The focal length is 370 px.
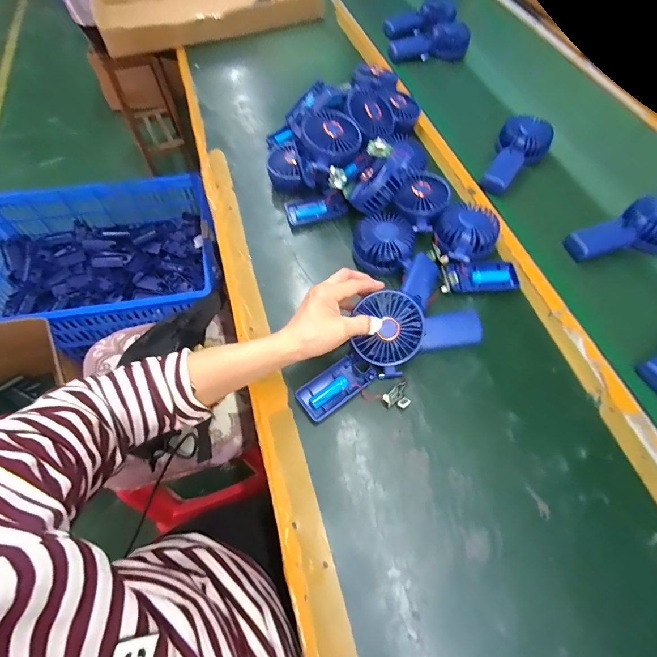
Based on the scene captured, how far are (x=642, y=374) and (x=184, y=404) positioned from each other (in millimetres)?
542

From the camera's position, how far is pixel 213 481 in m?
1.09

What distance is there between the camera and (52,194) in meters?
1.17

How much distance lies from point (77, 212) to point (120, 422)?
46.15 inches

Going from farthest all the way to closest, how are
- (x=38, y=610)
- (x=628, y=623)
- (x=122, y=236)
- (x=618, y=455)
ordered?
(x=122, y=236), (x=618, y=455), (x=628, y=623), (x=38, y=610)

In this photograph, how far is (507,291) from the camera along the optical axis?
1.675 ft

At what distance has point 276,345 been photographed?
383 mm

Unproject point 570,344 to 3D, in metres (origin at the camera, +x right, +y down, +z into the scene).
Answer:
(0.310, 0.020, 0.474)

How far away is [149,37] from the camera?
83.7cm

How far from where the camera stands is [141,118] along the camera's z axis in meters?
1.89

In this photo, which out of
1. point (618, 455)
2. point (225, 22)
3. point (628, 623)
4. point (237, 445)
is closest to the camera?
point (628, 623)

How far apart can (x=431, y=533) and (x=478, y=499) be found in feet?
0.20

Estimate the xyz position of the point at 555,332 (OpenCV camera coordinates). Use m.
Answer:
(0.295, 0.005, 0.483)

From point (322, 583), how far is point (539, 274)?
1.548 ft

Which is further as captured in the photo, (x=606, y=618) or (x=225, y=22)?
(x=225, y=22)

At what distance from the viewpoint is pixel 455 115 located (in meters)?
0.95

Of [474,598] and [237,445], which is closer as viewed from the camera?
[474,598]

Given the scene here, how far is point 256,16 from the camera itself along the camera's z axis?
878 millimetres

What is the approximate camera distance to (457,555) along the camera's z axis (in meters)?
0.36

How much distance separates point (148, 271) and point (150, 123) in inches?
47.14

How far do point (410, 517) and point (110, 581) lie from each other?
10.71 inches

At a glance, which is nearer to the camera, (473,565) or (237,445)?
(473,565)

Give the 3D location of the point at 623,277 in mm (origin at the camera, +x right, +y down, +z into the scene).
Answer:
(471, -82, 591)
